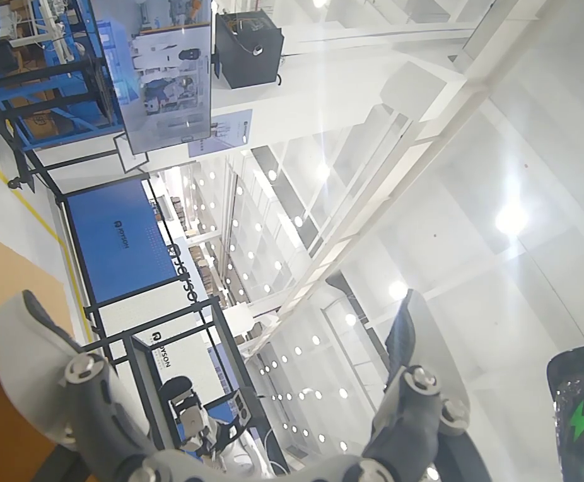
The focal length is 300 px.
The distance between the lens and pixel x=475, y=313 is 4.71 m.
The depth of pixel x=518, y=217 is 4.36 m.
Of pixel x=187, y=125 and pixel x=518, y=356, the more remote from the camera is pixel x=518, y=356.
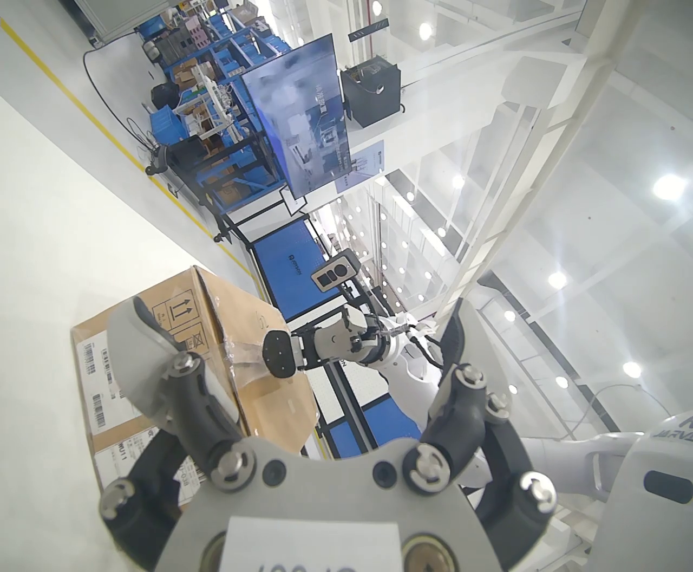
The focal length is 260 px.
The distance between the lens and the box @ x=228, y=302 is 0.32 m.
The depth of pixel x=162, y=99 is 3.13 m.
Of pixel x=530, y=246 and pixel x=597, y=125, the more remote from the camera is pixel x=530, y=246.
